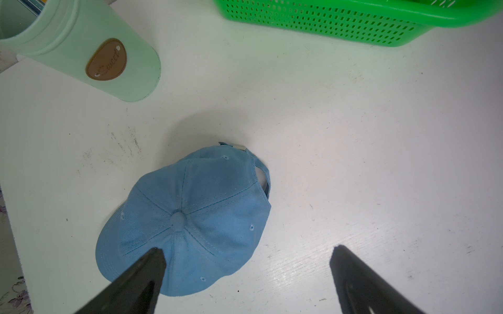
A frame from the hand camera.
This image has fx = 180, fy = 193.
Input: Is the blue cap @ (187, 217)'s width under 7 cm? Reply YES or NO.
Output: NO.
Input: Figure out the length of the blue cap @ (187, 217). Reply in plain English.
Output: The real-world length of the blue cap @ (187, 217) comes to approximately 29 cm.
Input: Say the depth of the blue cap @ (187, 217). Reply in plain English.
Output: The blue cap @ (187, 217) has a depth from the camera of 17 cm.
